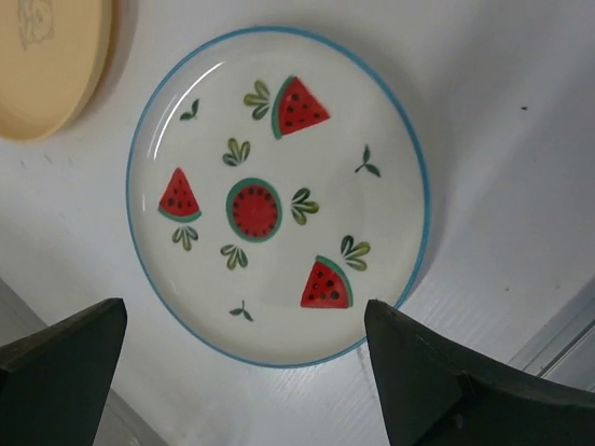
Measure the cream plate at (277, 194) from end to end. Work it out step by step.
Real span ≈ 20.6 cm
Opposite edges: (245, 29), (309, 363)
Span in the image = √((309 − 245)² + (363 − 29)²) = 340 px
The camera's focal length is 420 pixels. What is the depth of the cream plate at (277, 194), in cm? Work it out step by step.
Distance = focal length × real span ÷ span in the image = 420 × 20.6 ÷ 340 = 25.4 cm
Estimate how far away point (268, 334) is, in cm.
29.1
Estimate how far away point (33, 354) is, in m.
0.093
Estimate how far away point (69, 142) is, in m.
0.351
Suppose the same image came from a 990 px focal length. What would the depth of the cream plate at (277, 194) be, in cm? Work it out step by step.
Distance = focal length × real span ÷ span in the image = 990 × 20.6 ÷ 340 = 60.0 cm
